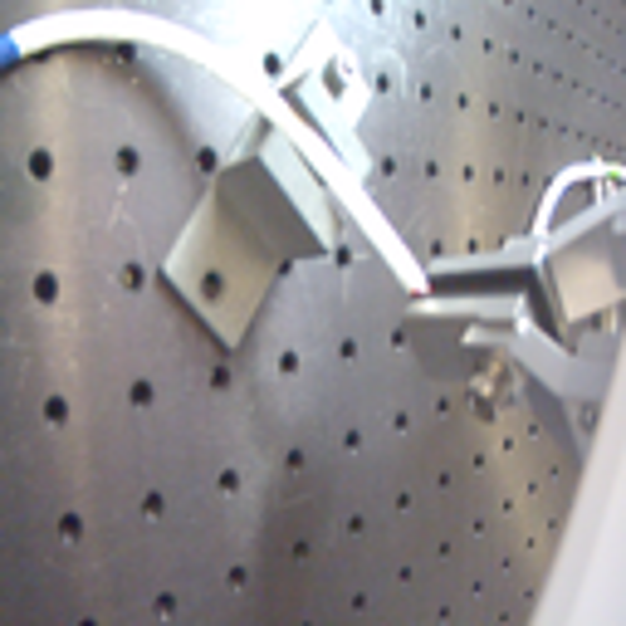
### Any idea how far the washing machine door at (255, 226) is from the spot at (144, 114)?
I can't see the washing machine door here.

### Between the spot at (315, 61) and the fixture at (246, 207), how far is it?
Close to 5.1 cm.

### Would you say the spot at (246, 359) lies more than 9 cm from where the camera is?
yes

